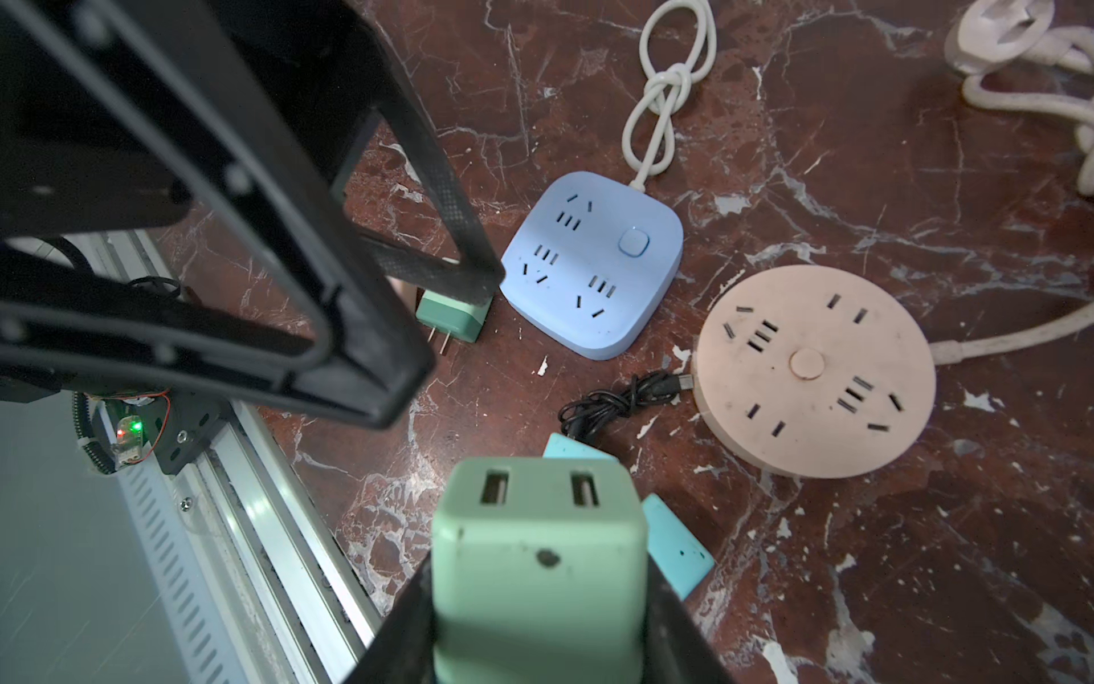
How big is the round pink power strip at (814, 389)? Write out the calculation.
Actual span: about 9.9 cm
Endpoints: (814, 265), (814, 476)
Span in the image = 476 - 265 = 211 px
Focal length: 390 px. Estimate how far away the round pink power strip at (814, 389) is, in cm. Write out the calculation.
Depth = focal length * actual span / span in the image = 390 * 9.9 / 211 = 18.3 cm
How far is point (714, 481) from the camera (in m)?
0.213
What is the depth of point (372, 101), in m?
0.114
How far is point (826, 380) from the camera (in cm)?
18.6
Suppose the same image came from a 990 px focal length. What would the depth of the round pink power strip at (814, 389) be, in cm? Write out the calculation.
Depth = focal length * actual span / span in the image = 990 * 9.9 / 211 = 46.5 cm
